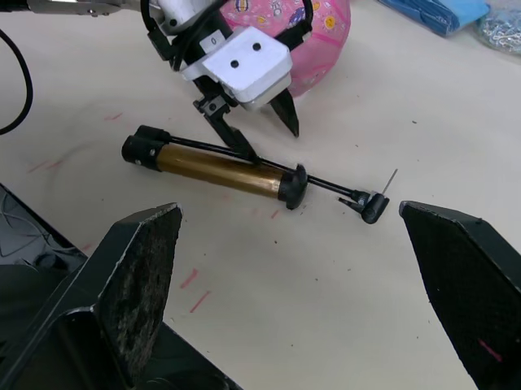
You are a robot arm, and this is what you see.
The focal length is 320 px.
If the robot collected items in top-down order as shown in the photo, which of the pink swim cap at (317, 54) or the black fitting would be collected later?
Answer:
The black fitting
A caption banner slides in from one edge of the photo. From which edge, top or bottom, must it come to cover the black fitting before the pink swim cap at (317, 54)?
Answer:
Bottom
